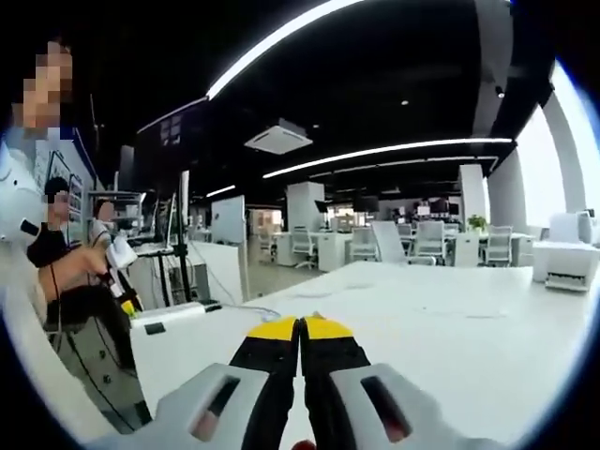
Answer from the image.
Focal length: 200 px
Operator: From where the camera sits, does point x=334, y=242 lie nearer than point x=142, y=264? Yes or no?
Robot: No.
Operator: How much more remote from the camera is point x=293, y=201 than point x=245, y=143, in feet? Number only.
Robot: 5.3
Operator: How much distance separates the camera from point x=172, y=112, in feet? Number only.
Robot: 2.4
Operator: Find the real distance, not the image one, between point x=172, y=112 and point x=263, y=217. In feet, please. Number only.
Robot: 14.1
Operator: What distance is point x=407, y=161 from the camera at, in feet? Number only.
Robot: 13.7
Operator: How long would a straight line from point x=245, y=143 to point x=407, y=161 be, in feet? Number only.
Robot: 12.4
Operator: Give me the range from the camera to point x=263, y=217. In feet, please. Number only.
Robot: 16.4
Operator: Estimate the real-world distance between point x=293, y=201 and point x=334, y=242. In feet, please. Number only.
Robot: 5.6
